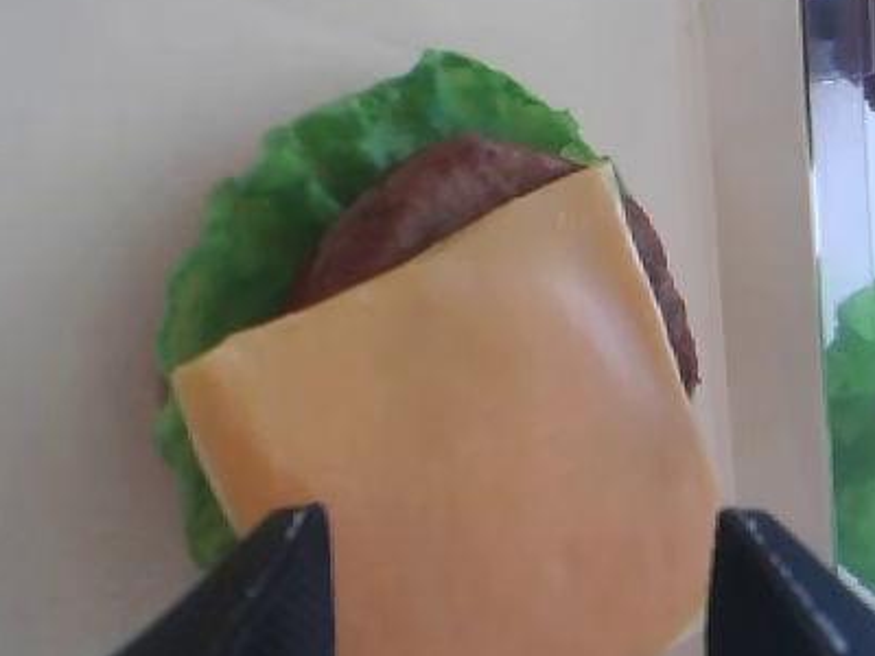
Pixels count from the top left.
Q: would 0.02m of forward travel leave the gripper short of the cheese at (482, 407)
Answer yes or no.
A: yes
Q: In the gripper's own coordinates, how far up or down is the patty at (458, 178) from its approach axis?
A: up: 27mm
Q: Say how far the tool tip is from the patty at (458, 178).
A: about 69mm
